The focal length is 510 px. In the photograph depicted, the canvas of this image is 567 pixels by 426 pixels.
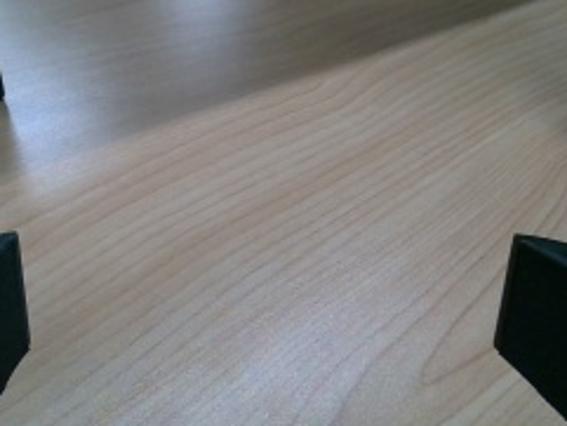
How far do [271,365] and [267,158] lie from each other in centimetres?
11.4

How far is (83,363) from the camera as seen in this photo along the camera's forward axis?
159 mm

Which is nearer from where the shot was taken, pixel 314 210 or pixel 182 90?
pixel 314 210

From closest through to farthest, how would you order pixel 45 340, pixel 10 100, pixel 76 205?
pixel 45 340 < pixel 76 205 < pixel 10 100

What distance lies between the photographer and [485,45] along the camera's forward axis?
38.0 centimetres

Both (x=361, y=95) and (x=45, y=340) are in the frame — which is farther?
(x=361, y=95)

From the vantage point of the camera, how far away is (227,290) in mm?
190

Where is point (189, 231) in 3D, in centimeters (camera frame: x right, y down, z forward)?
(-3.9, 0.8, 20.9)

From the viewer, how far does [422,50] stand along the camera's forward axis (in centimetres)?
36.2

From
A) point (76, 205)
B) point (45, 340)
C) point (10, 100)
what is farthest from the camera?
point (10, 100)

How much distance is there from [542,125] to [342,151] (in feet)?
0.407

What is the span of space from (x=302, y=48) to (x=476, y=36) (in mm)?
136

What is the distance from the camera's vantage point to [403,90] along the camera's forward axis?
1.048ft

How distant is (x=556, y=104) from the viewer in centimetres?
32.8

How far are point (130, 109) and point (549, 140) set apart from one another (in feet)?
0.748

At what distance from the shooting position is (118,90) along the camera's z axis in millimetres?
281

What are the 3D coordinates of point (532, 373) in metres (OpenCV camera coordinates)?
(0.045, 0.030, 0.100)

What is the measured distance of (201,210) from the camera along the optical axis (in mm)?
220

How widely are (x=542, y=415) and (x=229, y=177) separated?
0.149 meters

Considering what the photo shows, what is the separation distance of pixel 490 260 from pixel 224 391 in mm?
126

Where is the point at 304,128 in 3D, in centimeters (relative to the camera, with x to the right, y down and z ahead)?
(1.0, -4.5, 27.7)

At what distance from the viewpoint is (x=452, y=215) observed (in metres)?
0.240
